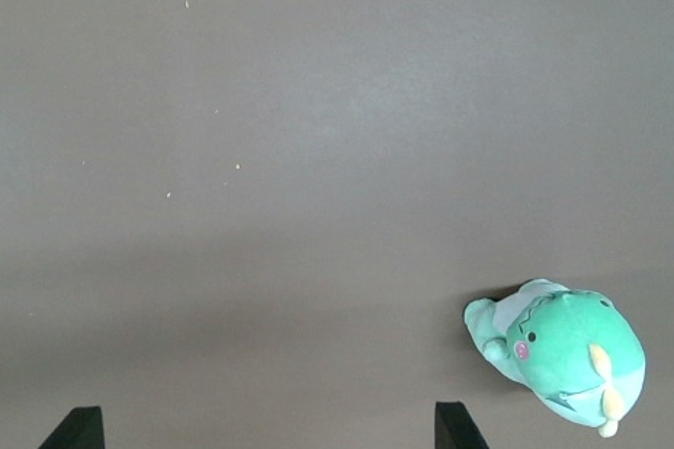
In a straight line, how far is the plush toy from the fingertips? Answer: 362 mm.
